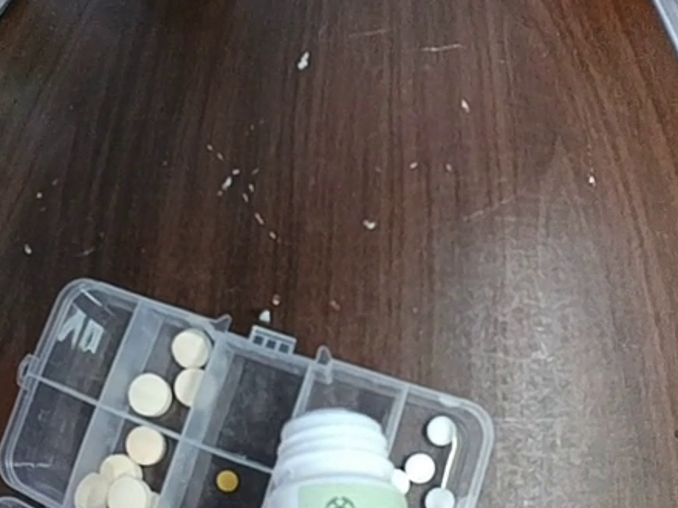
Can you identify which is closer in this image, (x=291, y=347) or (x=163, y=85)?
(x=291, y=347)

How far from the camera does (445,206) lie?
0.171 m

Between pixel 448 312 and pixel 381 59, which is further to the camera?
pixel 381 59

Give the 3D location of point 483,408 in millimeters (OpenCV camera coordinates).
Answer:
(43, 44, 144)

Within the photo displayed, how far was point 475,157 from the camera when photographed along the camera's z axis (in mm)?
180

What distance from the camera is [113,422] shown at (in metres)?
0.131

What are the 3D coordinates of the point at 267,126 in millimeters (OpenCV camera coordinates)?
(-26, -46, 183)

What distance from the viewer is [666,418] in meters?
0.142

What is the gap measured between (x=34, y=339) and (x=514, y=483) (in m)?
0.156

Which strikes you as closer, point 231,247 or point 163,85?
point 231,247

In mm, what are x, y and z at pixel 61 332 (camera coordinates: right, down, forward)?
(-82, 21, 137)

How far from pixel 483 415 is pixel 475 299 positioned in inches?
1.57

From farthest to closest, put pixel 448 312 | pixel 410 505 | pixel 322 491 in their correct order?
pixel 448 312, pixel 410 505, pixel 322 491

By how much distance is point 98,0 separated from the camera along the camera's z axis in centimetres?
21.7

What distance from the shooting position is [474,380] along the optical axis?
0.483ft

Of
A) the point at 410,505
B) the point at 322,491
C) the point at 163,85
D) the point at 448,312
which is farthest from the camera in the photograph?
the point at 163,85

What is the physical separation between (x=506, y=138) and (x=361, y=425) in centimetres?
12.8

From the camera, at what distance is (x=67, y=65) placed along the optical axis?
19.8 centimetres

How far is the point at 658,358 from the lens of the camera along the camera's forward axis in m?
0.150

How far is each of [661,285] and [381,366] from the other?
0.106 m

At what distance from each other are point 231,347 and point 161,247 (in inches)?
1.80

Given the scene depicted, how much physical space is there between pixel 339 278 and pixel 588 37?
16.8cm

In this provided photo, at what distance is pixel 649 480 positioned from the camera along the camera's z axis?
0.134 metres
